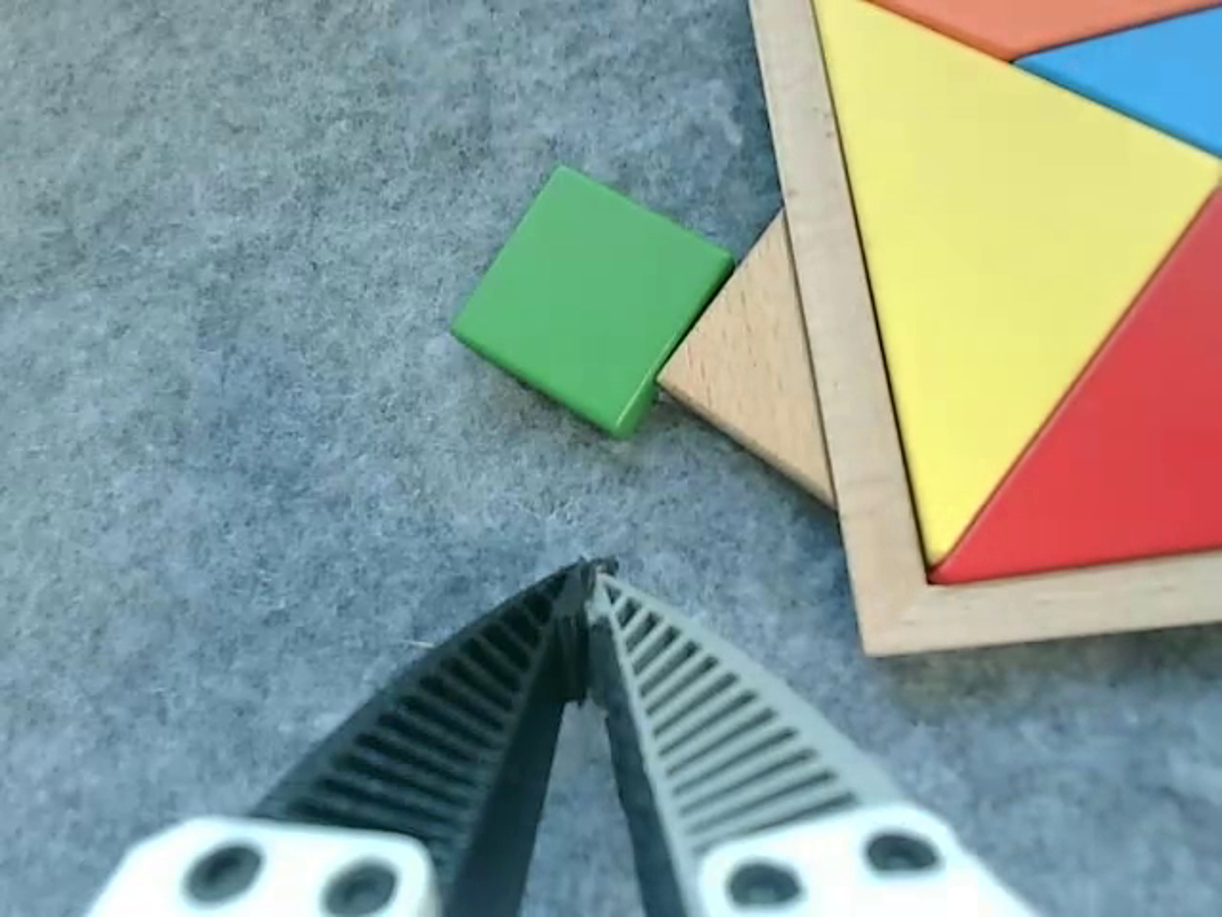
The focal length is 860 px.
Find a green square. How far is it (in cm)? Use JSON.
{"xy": [596, 287], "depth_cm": 14.1}
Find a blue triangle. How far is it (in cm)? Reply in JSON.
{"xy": [1156, 71], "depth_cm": 12.2}
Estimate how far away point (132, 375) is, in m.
0.177
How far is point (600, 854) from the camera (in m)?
0.135
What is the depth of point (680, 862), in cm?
7.6
